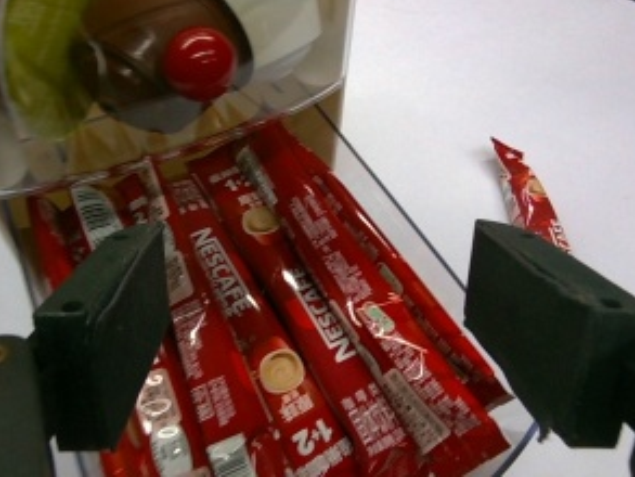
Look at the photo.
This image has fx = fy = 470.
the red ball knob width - 1.6 cm
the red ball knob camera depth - 10.8 cm
